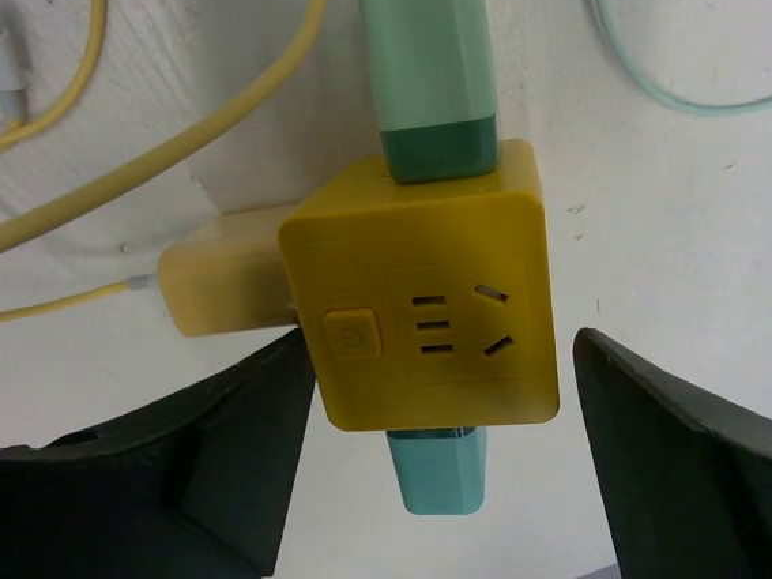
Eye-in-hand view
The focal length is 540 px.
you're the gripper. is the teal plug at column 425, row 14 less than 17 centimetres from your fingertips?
yes
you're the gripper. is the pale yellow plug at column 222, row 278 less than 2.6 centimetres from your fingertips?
no
